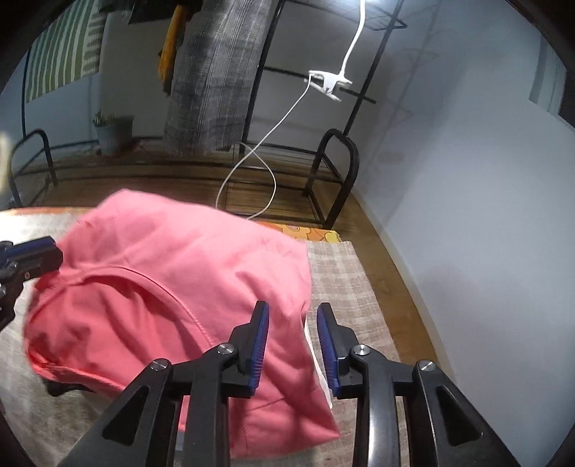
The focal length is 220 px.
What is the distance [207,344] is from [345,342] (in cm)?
8.8

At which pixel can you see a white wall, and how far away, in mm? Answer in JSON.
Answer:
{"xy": [467, 216], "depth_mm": 587}

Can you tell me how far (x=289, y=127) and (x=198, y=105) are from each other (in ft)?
2.672

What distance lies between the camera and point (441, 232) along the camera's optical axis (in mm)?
711

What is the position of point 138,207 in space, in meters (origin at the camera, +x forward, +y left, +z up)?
(0.169, 0.143, 0.038)

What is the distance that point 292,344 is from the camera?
13.8 centimetres

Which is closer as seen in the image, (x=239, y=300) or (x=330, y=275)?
(x=239, y=300)

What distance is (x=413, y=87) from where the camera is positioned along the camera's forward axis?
2.379ft

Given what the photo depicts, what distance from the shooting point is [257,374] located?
0.238 feet

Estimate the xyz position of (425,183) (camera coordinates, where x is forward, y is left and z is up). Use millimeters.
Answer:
(781, -577, 275)

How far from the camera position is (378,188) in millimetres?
1080

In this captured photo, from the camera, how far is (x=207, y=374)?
61mm

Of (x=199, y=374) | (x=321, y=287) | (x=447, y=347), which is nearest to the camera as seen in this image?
(x=199, y=374)

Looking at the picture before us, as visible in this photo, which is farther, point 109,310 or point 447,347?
point 447,347

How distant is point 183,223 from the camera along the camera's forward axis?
0.178 m

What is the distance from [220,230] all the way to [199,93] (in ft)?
1.255

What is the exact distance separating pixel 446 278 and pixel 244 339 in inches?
33.74

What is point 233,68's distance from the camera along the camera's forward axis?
368 millimetres
